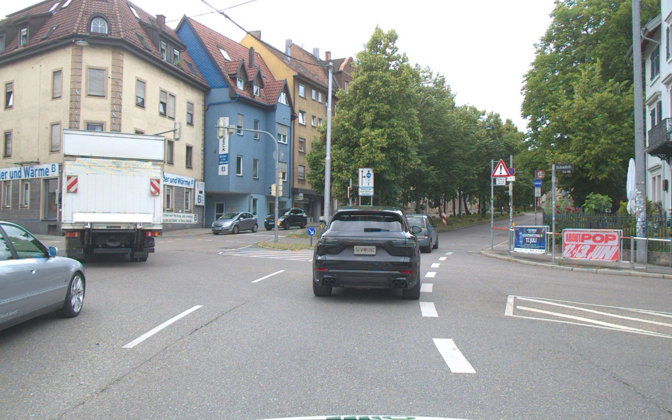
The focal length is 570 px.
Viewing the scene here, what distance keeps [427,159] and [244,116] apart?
1666 centimetres

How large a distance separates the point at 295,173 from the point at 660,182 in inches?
1314

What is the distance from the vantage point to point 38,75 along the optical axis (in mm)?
36046

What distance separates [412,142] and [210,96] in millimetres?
17756

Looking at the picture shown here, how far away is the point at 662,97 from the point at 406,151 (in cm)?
1397

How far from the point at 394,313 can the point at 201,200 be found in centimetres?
3844

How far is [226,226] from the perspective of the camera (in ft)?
123

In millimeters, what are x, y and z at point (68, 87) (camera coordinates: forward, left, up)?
(34706, 16799, 6963)

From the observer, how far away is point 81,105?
1353 inches

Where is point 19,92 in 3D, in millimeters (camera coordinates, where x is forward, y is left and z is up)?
(37980, 21632, 7334)

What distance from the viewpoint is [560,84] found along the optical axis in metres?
41.4

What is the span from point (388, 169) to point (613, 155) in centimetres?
1397

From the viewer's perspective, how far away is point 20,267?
656 cm

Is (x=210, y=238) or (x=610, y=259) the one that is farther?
(x=210, y=238)

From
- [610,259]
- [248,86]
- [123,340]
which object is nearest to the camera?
[123,340]

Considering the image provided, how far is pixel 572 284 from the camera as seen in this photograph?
1393 cm

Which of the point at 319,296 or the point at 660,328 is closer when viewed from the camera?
the point at 660,328

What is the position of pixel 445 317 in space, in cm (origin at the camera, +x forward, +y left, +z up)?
(848, -156, -159)

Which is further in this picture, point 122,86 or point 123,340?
point 122,86

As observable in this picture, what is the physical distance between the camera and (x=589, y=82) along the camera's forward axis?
4087 centimetres

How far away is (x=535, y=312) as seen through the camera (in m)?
9.18

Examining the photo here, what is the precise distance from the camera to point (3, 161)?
38.8 metres

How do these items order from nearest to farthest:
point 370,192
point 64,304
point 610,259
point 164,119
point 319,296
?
1. point 64,304
2. point 319,296
3. point 610,259
4. point 370,192
5. point 164,119
